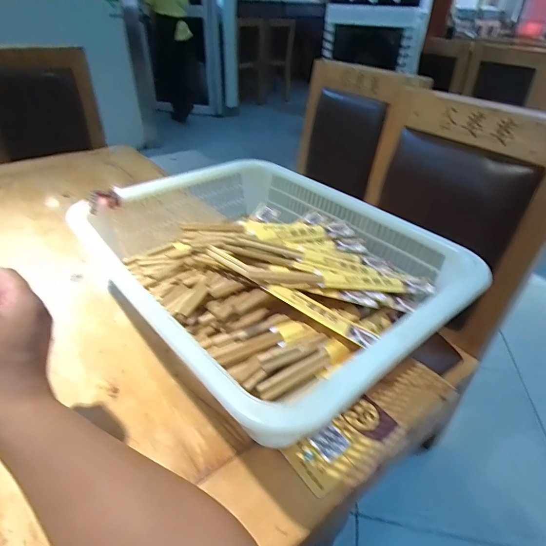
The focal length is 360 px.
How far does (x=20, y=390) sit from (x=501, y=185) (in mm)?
817

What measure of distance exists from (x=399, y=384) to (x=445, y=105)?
25.29 inches

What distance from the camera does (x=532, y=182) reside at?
0.680m

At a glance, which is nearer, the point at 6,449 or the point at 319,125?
the point at 6,449

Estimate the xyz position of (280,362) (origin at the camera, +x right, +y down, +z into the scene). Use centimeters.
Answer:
(0.8, 9.6, 39.0)

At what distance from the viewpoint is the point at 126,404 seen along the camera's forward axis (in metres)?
0.397

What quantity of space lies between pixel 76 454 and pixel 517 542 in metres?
1.263

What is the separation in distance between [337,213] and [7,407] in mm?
475

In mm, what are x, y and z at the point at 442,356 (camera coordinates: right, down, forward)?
(379, 186, 814)

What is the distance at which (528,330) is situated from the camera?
1634mm

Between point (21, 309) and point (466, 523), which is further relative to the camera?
point (466, 523)

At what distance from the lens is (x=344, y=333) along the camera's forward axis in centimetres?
40.7

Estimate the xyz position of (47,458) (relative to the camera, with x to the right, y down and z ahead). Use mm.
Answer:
(-147, 120, 237)

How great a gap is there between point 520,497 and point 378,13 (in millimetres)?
2254

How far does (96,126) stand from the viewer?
1.474 metres

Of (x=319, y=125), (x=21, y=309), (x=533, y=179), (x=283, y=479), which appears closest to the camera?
(x=21, y=309)

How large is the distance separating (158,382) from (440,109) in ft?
2.566

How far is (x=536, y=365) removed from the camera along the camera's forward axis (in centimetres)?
148.0

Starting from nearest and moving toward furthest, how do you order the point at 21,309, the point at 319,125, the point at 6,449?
the point at 6,449
the point at 21,309
the point at 319,125

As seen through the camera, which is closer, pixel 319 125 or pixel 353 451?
pixel 353 451

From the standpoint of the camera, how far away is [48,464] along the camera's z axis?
0.236 meters

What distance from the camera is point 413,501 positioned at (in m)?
1.061

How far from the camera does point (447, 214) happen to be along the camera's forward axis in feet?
2.634
